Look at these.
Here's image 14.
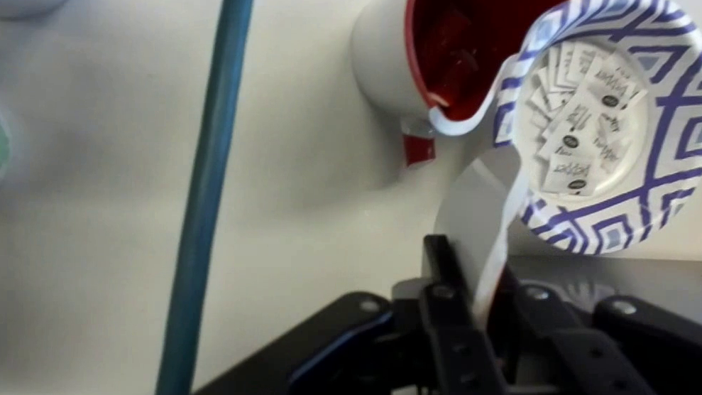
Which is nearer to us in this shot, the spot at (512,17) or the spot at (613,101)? The spot at (512,17)
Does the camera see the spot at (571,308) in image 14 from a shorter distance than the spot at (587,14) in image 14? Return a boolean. True
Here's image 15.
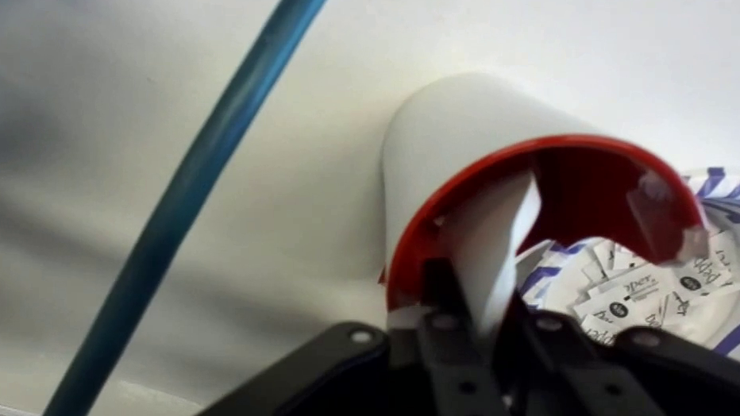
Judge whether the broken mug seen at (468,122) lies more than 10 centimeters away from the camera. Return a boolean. True
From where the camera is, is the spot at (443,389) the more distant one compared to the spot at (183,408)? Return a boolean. False
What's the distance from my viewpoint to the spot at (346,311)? 29.1 centimeters
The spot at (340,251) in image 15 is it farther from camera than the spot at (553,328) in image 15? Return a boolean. True
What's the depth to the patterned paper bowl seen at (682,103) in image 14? 31.7 centimeters
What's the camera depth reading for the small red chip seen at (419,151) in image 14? 27.9 centimeters
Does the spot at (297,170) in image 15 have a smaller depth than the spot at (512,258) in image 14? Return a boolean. True
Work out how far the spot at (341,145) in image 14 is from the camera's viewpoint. 29.4 centimeters
